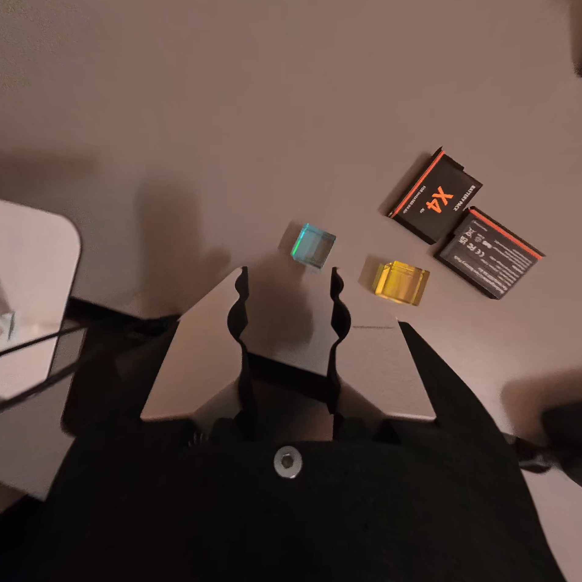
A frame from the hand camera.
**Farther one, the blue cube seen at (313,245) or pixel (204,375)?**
I think the blue cube seen at (313,245).

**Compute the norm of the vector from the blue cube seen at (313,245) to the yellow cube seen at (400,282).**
About 2.5 in.

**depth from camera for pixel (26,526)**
Maybe 11.0 in.

